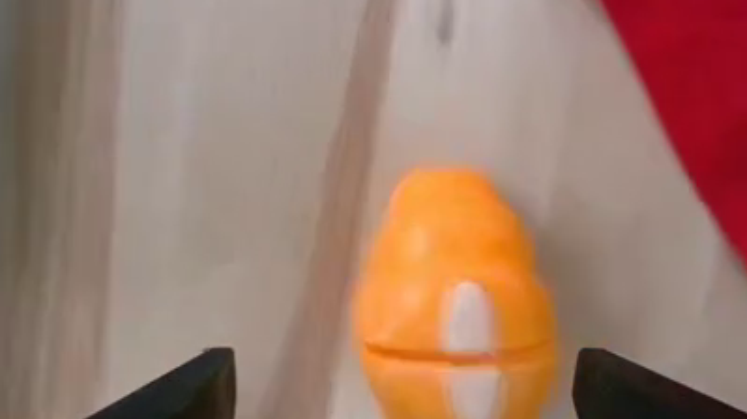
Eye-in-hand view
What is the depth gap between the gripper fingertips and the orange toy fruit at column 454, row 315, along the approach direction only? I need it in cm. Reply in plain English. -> Along where the gripper points, the separation between its tips and the orange toy fruit at column 454, row 315 is 1.0 centimeters.
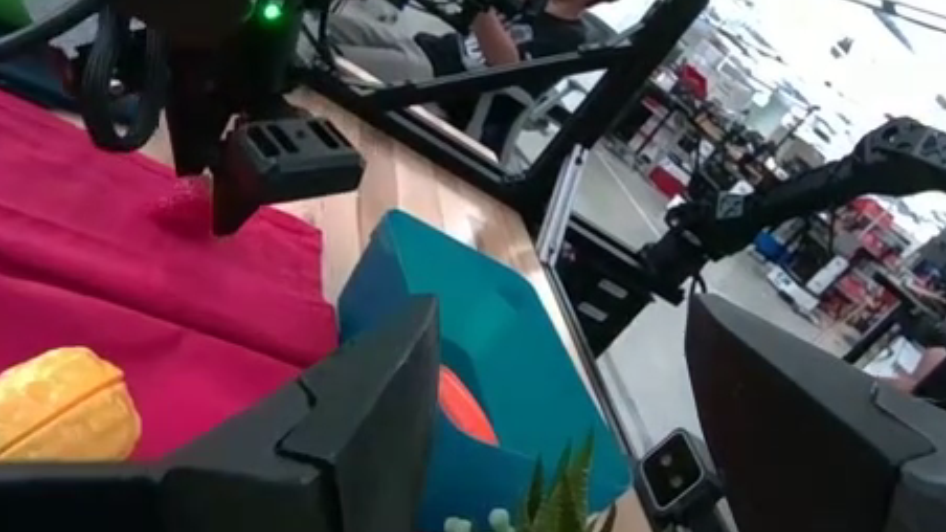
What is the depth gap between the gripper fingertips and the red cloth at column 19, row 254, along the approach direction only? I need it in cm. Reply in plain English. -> Along where the gripper points, the separation between its tips and the red cloth at column 19, row 254 is 16.8 centimeters.
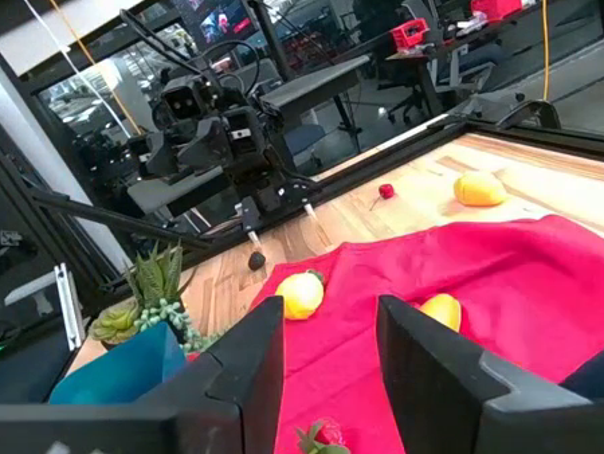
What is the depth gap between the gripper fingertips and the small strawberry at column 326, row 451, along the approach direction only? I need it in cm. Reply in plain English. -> Along where the gripper points, the separation between its tips and the small strawberry at column 326, row 451 is 11.6 centimeters.
